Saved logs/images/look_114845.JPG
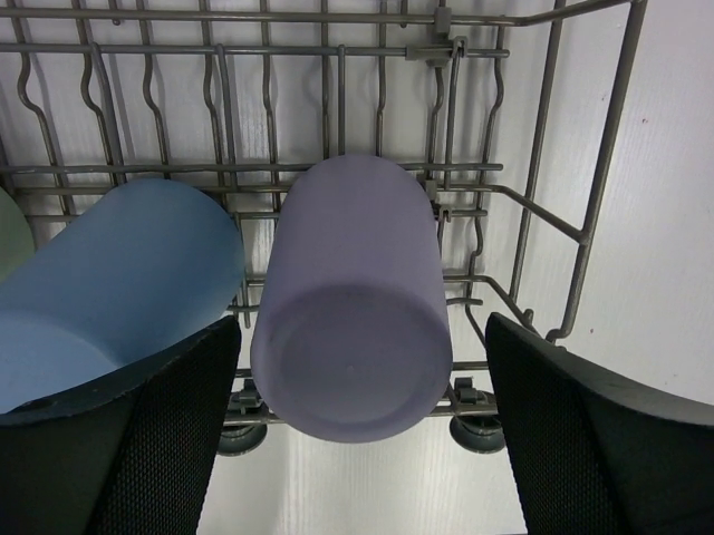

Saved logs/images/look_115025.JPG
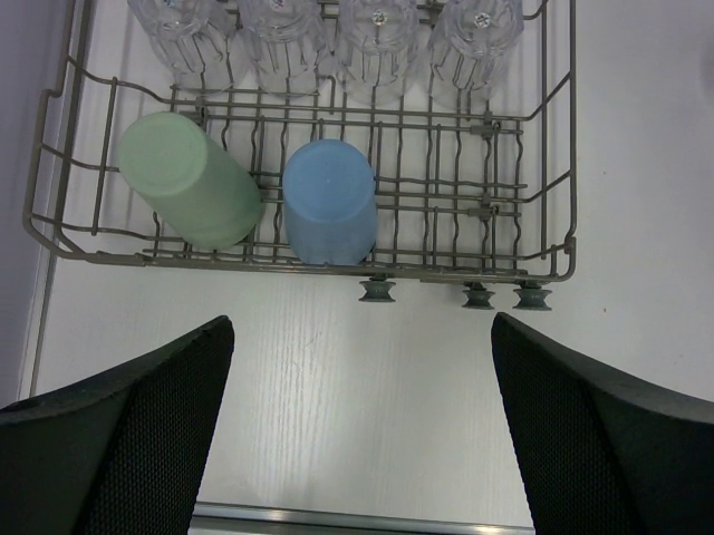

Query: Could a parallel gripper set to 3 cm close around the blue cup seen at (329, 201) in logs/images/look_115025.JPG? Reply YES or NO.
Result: NO.
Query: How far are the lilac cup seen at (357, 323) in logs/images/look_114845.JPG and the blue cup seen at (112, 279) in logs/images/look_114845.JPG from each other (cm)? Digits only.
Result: 8.4
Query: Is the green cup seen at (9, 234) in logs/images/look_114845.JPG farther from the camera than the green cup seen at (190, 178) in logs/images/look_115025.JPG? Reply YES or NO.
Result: NO.
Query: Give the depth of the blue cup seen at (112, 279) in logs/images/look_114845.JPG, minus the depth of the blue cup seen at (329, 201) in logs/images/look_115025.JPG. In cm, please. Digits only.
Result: -14.5
